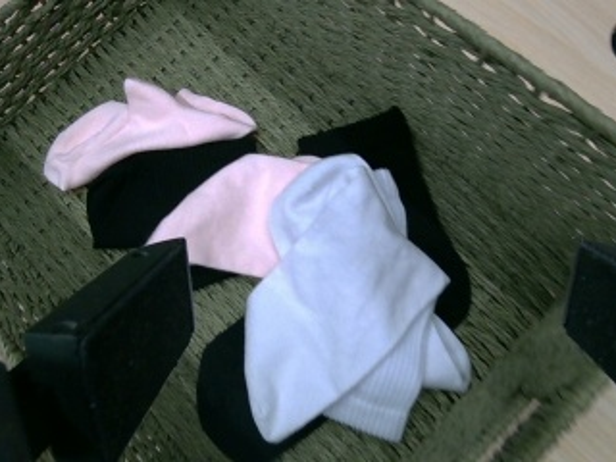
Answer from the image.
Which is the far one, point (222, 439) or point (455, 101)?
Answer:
Point (222, 439).
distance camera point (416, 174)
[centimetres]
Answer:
Around 26.8 cm.
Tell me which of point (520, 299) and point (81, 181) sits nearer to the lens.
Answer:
Point (520, 299).
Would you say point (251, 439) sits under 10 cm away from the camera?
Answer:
No.
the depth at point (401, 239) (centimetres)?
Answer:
Around 23.9 cm.
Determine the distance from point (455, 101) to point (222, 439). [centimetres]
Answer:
Around 23.5 cm.
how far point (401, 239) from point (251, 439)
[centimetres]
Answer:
Around 14.9 cm.
